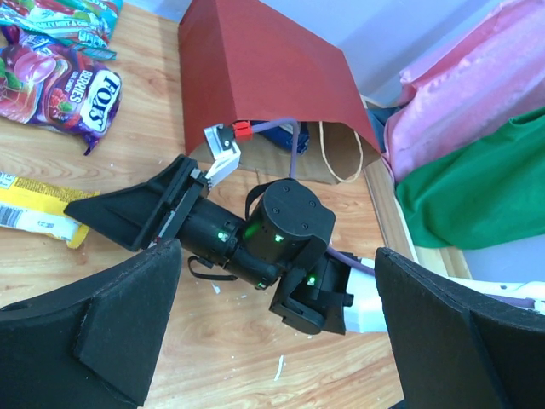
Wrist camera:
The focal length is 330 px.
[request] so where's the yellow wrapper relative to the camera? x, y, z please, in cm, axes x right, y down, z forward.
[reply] (-24.5, -0.3, 32.8)
